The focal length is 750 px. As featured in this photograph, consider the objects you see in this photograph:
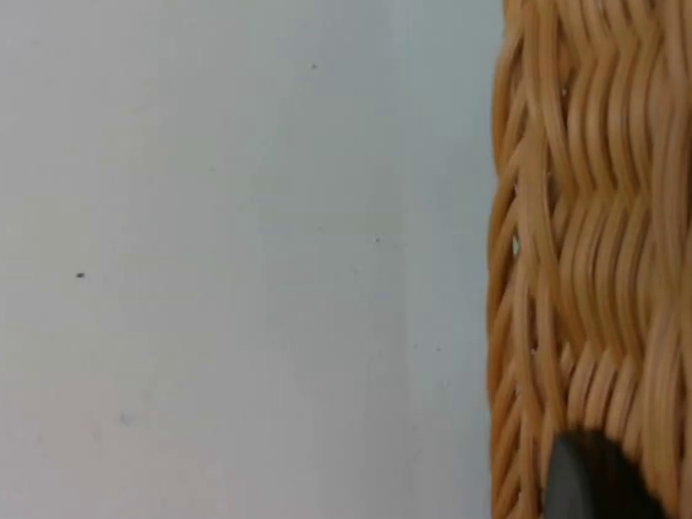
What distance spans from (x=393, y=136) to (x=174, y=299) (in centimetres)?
9.1

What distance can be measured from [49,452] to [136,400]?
0.080 feet

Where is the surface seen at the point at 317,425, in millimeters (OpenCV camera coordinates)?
(-9, 52, 234)

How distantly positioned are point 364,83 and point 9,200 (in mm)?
112

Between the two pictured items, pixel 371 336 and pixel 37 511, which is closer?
pixel 37 511

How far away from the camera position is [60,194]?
0.196m

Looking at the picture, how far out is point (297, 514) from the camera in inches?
9.07

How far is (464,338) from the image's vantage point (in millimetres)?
265

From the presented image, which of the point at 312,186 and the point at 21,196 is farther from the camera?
the point at 312,186

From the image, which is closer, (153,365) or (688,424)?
(688,424)

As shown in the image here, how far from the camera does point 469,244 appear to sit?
0.880 feet

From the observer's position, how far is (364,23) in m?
0.242

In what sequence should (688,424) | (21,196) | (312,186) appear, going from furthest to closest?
(312,186)
(21,196)
(688,424)

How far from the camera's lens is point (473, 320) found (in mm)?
267

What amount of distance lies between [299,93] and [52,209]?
0.263ft

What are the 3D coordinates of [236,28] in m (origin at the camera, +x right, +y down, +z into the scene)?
(-0.031, -0.067, 0.219)

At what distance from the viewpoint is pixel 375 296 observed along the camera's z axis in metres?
0.247

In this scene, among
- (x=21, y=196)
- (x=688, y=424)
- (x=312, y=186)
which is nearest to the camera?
(x=688, y=424)

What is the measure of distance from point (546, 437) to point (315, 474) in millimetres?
126

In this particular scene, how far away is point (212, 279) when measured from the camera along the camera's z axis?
0.711 ft

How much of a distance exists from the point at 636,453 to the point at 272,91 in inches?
6.29

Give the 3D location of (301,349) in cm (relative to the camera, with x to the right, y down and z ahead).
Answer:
(-1.4, 2.8, 23.1)

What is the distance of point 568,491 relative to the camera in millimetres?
102
